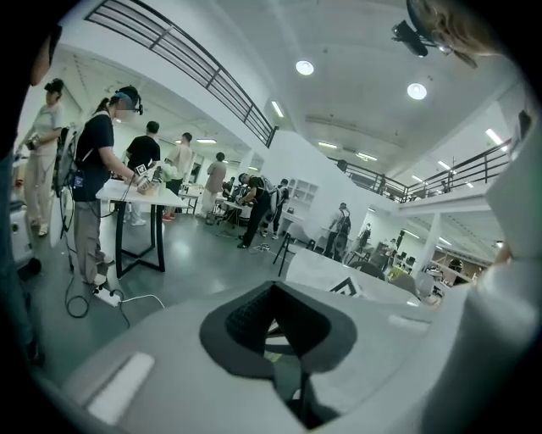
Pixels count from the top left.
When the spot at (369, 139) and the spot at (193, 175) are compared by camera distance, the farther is the spot at (193, 175).
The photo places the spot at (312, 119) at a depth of 5.4 m.
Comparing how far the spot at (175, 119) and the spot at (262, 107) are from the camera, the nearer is the spot at (175, 119).
